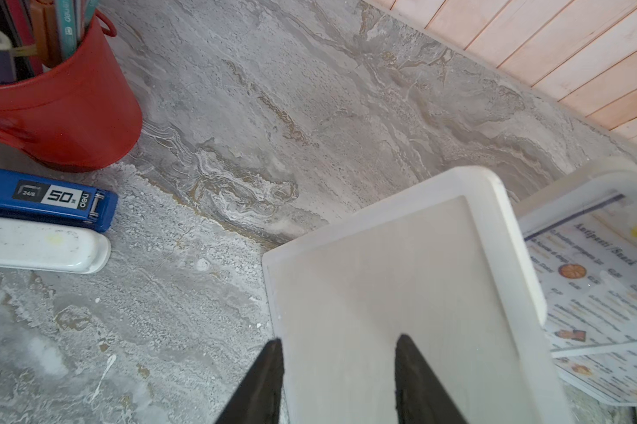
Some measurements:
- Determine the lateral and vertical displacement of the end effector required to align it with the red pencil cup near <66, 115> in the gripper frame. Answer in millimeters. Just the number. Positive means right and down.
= -172, -41
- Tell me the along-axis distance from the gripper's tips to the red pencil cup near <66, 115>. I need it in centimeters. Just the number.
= 12.1
